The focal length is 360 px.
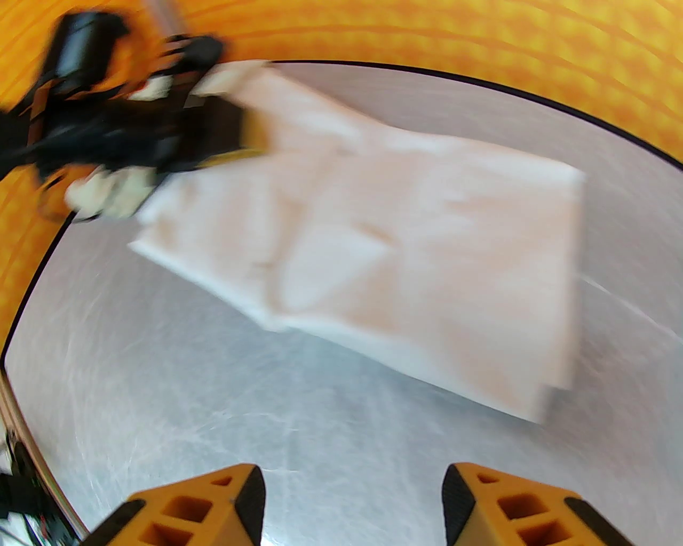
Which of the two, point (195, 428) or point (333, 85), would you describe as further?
point (333, 85)

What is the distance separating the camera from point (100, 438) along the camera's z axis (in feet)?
0.901

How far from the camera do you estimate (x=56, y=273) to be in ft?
1.345

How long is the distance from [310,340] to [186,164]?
0.551 feet

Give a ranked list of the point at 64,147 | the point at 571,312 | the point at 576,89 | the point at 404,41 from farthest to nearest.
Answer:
the point at 404,41
the point at 576,89
the point at 571,312
the point at 64,147

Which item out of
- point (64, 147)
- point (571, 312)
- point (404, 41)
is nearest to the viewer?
point (64, 147)

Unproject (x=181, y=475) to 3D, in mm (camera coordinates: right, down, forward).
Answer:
(-136, 155, 246)

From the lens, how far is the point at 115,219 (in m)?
0.419

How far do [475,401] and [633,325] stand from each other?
160 mm

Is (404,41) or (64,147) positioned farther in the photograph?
(404,41)

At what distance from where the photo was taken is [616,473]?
0.582 feet

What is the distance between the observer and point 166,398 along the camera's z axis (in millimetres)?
281

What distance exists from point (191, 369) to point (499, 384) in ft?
0.828

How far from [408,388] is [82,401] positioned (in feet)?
1.134

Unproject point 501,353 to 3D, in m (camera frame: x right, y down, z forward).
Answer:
(0.117, 0.046, 0.244)

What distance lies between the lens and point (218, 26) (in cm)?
47.1

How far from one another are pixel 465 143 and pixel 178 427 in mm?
379

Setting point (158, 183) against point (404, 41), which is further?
point (404, 41)

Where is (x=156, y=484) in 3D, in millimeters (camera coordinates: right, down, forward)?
(-165, 170, 245)

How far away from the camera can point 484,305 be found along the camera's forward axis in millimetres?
260

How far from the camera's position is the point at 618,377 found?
0.690 ft

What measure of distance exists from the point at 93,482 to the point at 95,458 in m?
0.028

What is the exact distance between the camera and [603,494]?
6.81 inches
